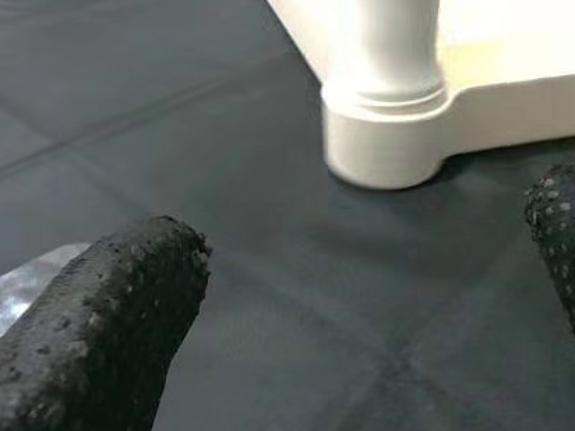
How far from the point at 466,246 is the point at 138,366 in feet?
0.512

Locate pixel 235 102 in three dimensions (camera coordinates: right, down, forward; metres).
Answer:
(-0.028, -0.061, 0.310)

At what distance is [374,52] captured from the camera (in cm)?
20.6

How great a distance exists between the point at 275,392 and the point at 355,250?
0.065 m

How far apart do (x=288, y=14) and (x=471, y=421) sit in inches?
11.37

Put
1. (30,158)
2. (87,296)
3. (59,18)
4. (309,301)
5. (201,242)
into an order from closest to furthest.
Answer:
(87,296) → (201,242) → (309,301) → (30,158) → (59,18)

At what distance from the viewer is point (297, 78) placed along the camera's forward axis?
332 millimetres

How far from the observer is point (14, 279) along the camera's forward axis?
0.205 m

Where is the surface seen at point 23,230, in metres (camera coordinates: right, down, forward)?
(-0.101, 0.006, 0.227)

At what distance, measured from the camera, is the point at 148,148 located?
273mm

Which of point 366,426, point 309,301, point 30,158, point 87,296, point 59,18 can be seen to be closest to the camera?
point 87,296

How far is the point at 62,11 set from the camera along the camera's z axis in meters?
0.443

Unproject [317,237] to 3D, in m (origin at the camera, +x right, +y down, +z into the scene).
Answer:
(0.012, 0.008, 0.214)

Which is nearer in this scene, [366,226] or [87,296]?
[87,296]

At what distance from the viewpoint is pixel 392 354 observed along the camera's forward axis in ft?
0.555

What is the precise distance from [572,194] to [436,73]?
139mm

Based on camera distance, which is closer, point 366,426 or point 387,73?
point 366,426

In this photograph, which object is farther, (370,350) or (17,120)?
(17,120)

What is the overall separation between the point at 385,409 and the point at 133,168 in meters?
0.160

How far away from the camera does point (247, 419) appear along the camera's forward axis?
156 millimetres

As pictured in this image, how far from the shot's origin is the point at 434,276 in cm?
19.5

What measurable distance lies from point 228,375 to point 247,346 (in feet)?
0.037

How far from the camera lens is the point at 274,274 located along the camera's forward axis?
0.199 metres
